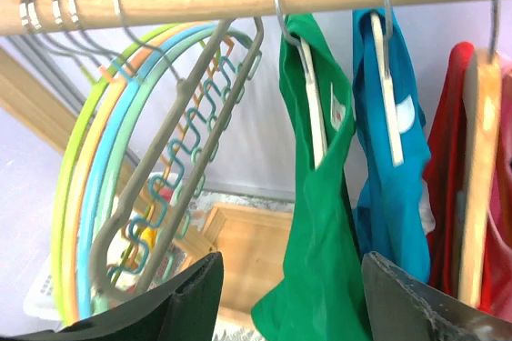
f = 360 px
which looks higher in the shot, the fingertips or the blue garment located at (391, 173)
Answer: the blue garment located at (391, 173)
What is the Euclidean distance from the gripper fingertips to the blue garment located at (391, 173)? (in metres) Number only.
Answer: 0.099
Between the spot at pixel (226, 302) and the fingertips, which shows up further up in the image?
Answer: the fingertips
